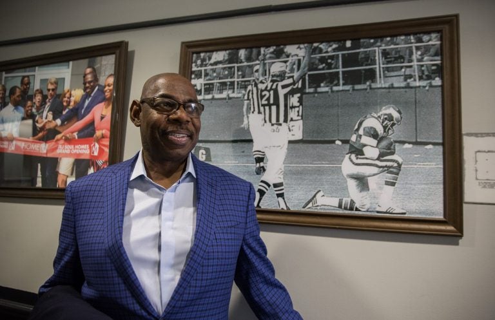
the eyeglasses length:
5.8 inches.
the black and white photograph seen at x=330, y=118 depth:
38.1 inches.
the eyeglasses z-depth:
30.4 inches.
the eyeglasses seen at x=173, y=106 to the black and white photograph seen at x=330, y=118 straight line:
17.9 inches.
